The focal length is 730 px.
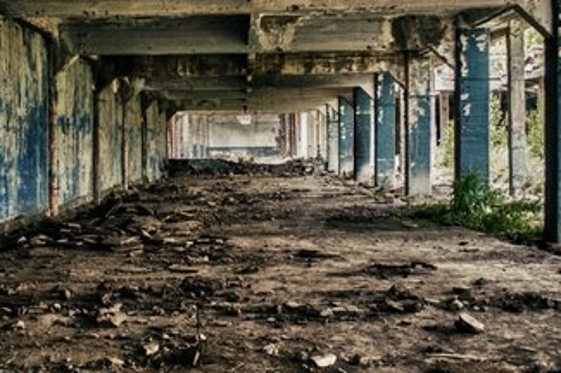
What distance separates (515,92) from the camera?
16916 millimetres

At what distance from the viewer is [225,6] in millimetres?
9637

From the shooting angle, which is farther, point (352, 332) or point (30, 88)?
point (30, 88)

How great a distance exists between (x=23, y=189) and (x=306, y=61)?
877 centimetres

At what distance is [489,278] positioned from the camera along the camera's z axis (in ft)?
24.7

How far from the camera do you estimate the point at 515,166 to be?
17543 mm

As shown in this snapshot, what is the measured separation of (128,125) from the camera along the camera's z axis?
22782 mm

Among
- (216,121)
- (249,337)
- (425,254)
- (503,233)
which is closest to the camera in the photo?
(249,337)

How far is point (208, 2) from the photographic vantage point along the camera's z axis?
9.57 meters

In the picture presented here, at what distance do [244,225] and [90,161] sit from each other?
5.57 m

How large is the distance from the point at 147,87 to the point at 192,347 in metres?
19.2

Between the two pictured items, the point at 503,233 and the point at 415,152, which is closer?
the point at 503,233

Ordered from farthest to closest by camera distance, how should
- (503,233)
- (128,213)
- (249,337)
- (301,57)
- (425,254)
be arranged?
(301,57) → (128,213) → (503,233) → (425,254) → (249,337)

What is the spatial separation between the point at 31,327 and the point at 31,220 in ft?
23.3

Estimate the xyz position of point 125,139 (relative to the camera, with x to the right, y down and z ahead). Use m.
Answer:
(-4.64, -1.41, 21.41)

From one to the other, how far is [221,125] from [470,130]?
58254mm

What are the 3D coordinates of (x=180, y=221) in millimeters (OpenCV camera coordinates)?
(-1772, 621, 12853)

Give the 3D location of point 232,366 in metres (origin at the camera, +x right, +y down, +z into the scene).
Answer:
(-0.30, 1.09, 4.51)

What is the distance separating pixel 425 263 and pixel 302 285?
1821mm

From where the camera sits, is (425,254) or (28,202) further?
(28,202)

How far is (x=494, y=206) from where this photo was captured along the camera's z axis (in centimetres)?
1253

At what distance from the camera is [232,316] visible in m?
5.88

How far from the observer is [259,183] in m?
25.8
